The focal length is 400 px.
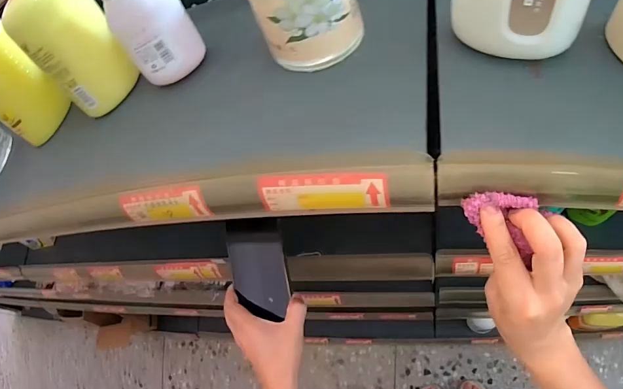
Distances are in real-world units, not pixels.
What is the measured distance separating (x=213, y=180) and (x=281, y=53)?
0.118 meters

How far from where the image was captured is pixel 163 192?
325 mm

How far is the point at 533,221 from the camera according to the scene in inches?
9.20

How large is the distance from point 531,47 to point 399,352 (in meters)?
1.290

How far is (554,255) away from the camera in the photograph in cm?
22.1

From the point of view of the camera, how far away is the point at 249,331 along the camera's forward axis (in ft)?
1.436

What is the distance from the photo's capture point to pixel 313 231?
537 mm

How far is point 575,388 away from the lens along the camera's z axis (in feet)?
0.849

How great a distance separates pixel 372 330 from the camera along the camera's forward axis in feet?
3.938

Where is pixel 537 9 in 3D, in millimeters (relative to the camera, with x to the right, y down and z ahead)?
(142, -137, 227)

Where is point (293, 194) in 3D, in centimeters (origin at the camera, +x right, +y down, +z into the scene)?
(-1.3, -0.1, 29.2)

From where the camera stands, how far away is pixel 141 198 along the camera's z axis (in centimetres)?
33.3

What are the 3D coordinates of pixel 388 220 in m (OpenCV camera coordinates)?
(0.096, 0.032, 0.494)

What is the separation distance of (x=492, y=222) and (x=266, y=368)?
299 millimetres

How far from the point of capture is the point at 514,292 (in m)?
0.241
